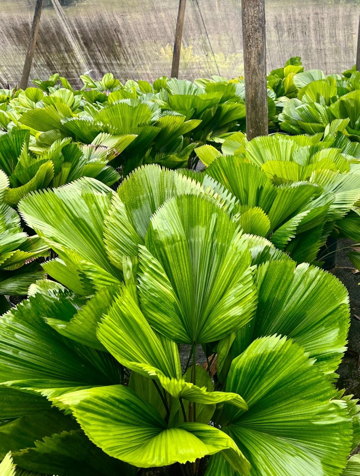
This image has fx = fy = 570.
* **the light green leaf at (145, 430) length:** 0.41 metres
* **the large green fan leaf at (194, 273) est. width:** 0.37 metres
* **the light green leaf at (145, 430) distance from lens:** 1.25 metres
